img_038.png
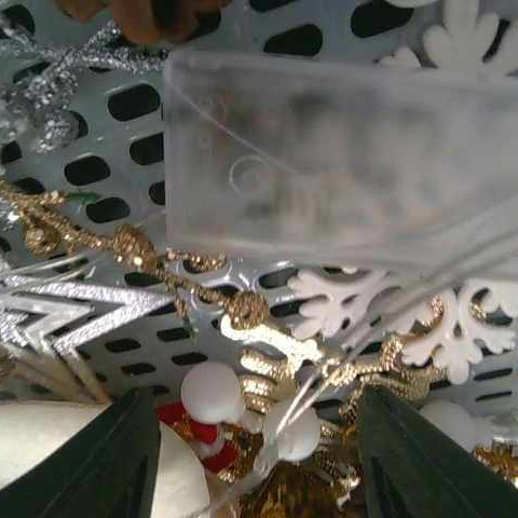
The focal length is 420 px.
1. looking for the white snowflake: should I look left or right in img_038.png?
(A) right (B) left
A
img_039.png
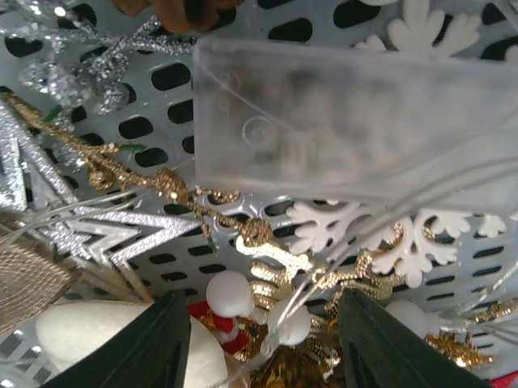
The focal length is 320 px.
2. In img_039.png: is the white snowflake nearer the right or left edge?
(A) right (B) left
A
